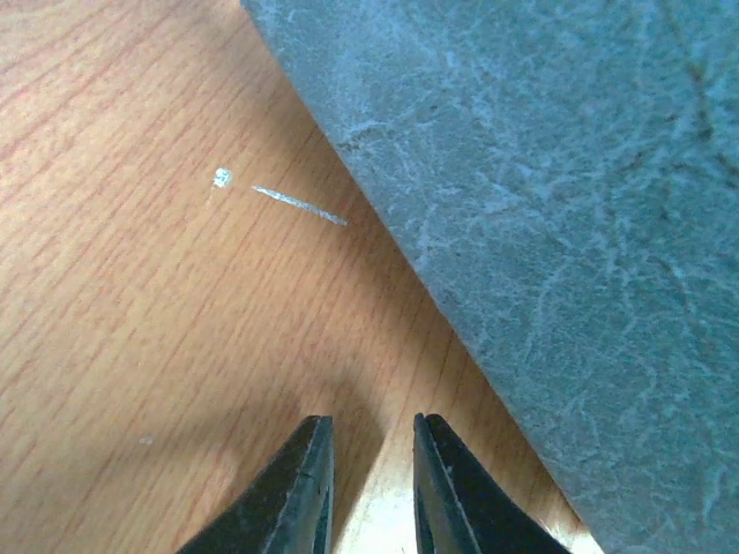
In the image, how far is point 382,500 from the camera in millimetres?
102

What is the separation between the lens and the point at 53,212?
0.088m

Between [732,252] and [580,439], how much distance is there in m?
0.045

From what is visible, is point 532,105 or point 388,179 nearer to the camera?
point 532,105

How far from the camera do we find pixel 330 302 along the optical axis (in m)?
0.107

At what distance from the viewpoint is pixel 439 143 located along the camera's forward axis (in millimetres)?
70

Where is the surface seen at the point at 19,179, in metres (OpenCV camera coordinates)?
(-0.067, -0.019, 0.087)

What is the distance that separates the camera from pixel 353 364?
4.18 inches

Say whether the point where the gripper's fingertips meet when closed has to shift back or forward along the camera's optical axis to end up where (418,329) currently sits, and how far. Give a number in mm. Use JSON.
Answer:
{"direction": "forward", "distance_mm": 20}

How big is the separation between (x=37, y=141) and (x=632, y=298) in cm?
11.0

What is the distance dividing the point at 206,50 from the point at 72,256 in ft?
0.192

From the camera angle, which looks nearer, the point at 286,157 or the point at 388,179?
the point at 388,179

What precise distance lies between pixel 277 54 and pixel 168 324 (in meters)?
0.058

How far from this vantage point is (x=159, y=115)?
0.331 ft

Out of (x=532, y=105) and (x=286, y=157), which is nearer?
(x=532, y=105)

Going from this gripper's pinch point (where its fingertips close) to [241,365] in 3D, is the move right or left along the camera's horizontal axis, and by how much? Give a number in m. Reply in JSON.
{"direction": "left", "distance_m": 0.028}

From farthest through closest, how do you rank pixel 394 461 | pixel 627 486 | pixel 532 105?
1. pixel 394 461
2. pixel 627 486
3. pixel 532 105

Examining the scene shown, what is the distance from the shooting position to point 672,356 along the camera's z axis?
0.060 m

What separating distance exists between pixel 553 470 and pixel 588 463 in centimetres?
1.0

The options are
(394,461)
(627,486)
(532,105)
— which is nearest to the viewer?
(532,105)

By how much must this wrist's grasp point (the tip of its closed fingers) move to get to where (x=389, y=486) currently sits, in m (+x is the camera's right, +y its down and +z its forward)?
(0.004, 0.013, 0.008)

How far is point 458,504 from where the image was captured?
59mm

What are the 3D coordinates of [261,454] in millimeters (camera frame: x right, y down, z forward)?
(-22, 37, 94)

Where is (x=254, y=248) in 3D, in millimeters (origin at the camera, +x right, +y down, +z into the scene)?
(-25, -7, 103)

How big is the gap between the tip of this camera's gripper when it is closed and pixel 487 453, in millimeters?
37

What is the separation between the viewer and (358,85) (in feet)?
0.252
